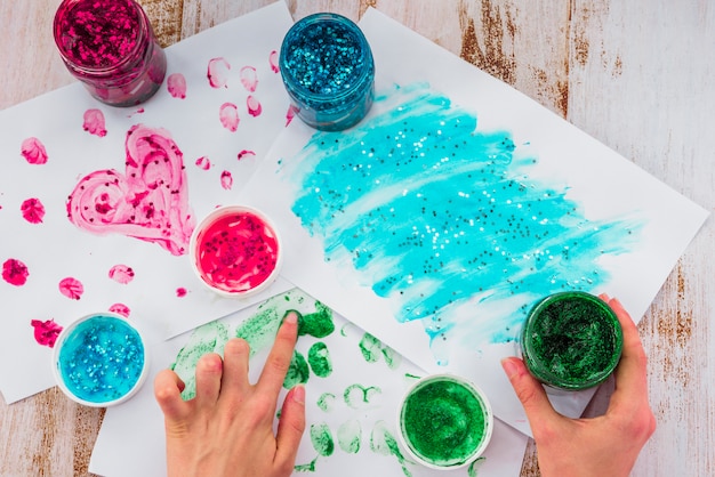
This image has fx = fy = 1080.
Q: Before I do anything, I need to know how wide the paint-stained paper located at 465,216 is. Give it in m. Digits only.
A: 0.213
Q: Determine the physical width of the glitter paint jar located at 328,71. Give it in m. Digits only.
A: 0.064
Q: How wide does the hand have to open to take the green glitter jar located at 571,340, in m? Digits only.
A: 0.067
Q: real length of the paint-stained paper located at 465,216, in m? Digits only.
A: 0.302
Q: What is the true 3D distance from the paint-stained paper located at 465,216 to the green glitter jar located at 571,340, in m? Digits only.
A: 0.117
